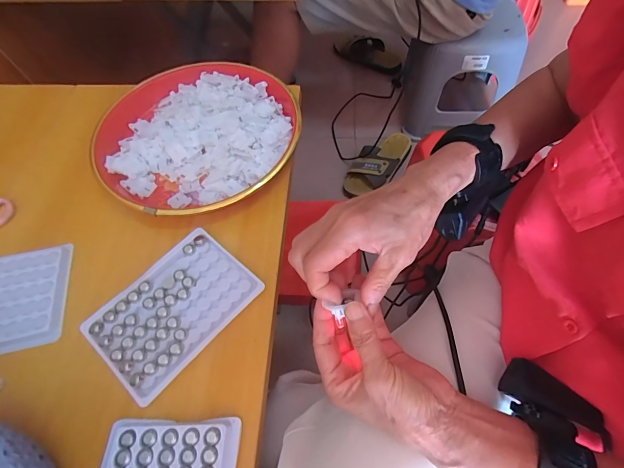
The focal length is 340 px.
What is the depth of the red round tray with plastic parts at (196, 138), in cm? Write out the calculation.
Endpoints: (93, 138), (298, 138)
True span ≈ 23.4 cm
Span in the image = 298 − 93 = 205 px
Distance from the camera = focal length × true span ÷ span in the image = 340 × 23.4 ÷ 205 = 38.8 cm
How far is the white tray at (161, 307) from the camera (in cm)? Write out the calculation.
Endpoints: (111, 369), (228, 252)
True span ≈ 14.8 cm
Span in the image = √((228 − 111)² + (369 − 252)²) = 165 px
Distance from the camera = focal length × true span ÷ span in the image = 340 × 14.8 ÷ 165 = 30.5 cm
